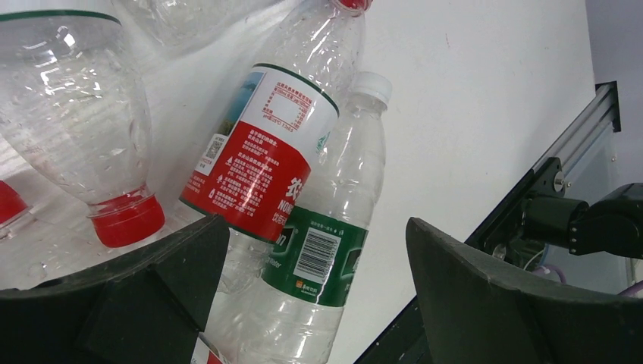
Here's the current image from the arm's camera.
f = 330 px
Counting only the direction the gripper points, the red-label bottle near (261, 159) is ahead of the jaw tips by 4.2 cm.
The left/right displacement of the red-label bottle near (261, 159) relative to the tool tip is 3.1 cm left.
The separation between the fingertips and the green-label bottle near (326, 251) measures 6.8 cm.
